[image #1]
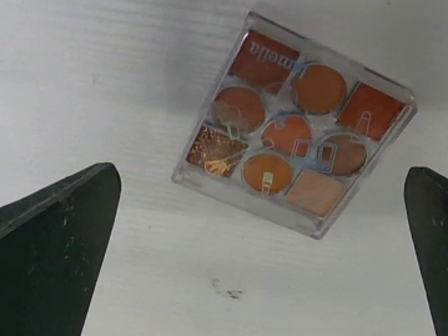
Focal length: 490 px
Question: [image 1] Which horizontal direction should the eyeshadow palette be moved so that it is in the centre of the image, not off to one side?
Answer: left

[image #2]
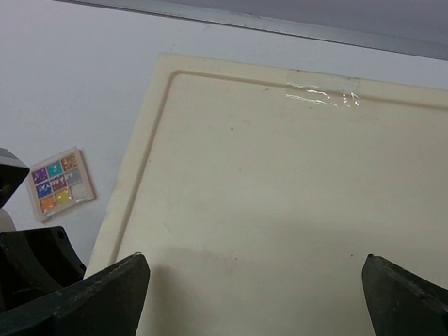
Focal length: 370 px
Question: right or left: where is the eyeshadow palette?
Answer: left

